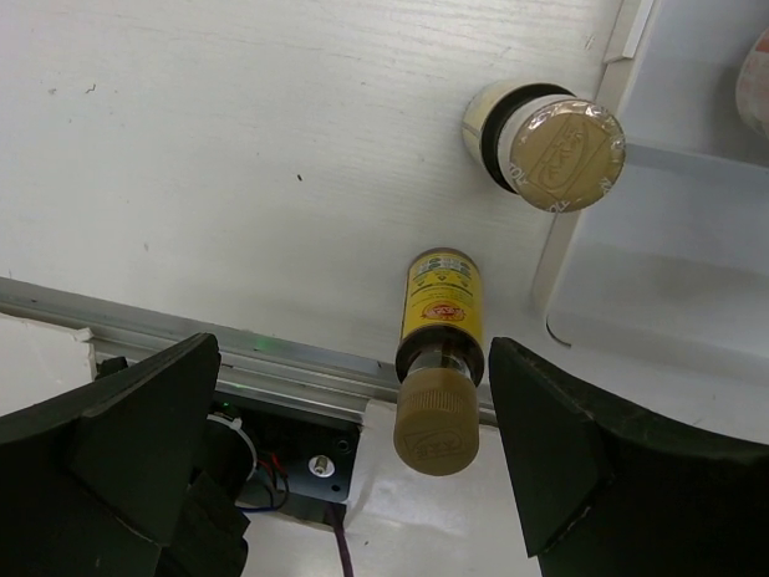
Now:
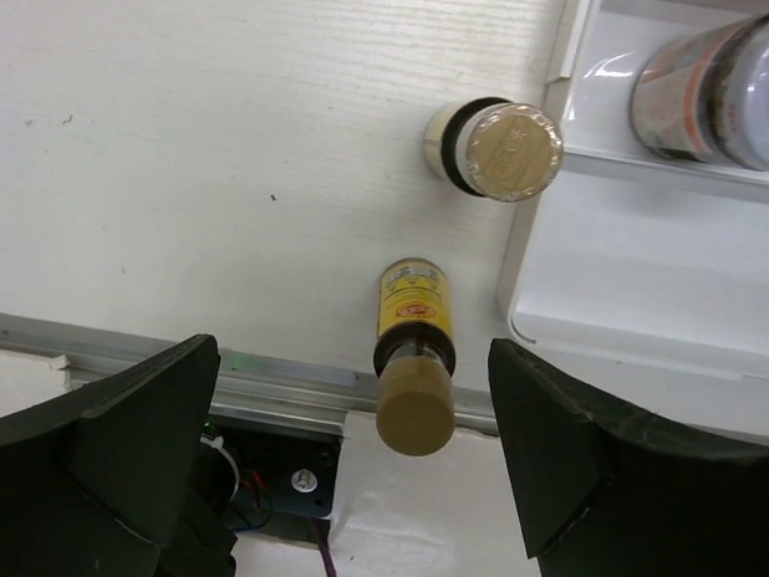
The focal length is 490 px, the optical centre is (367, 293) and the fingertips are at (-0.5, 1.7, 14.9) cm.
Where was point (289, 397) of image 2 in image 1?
[310, 381]
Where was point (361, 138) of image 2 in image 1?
[395, 117]
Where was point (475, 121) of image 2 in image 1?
[523, 116]
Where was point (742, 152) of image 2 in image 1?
out of view
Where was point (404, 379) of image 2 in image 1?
[425, 394]
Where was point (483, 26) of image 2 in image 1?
out of view
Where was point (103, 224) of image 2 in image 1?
[126, 198]
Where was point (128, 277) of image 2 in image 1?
[151, 254]
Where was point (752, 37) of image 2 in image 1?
out of view
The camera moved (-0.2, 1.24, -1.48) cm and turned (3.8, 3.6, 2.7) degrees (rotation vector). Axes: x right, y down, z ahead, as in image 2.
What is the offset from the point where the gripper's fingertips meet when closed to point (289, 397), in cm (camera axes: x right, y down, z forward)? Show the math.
In image 1: (310, 381)
Lens distortion: small
Corrected for the turn = (310, 381) rotated by (-3.8, -3.6, -2.7) degrees = (283, 419)
Disparity in y = 419 - 397 = 22 px
Pixels from centre = 419 - 293 = 126 px
Depth = (focal length * move down - pixels from centre * move ahead) / disparity = (490 * 1.24 - 126 * (-1.48)) / 22 = (607.6 - (-186.48)) / 22 = 794.08 / 22 = 36.1 cm
Right of the camera = (x - centre x) * depth / focal length = (289 - 367) * 36.1 / 490 = -5.7 cm
Down from the camera = (y - centre y) * depth / focal length = (397 - 293) * 36.1 / 490 = 7.7 cm
Offset = (right, down, depth) - fingertips = (-5.7, 7.7, 36.1) - (-0.5, 1.7, 14.9) = (-5.2, 6.0, 21.2) cm
Would closing now pinch that exact spot? no
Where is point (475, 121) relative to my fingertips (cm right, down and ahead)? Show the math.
In image 1: (523, 116)
Lens distortion: small
Corrected for the turn = (523, 116) rotated by (-3.8, -3.6, -2.7) degrees = (479, 148)
Disparity in y = 148 - 121 = 27 px
Pixels from centre = 148 - 293 = -145 px
Depth = (focal length * move down - pixels from centre * move ahead) / disparity = (490 * 1.24 - (-145) * (-1.48)) / 27 = (607.6 - 214.6) / 27 = 393 / 27 = 14.6 cm
Right of the camera = (x - centre x) * depth / focal length = (475 - 367) * 14.6 / 490 = 3.2 cm
Down from the camera = (y - centre y) * depth / focal length = (121 - 293) * 14.6 / 490 = -5.1 cm
Offset = (right, down, depth) - fingertips = (3.2, -5.1, 14.6) - (-0.5, 1.7, 14.9) = (3.7, -6.8, -0.3) cm
Would closing now pinch that exact spot? no
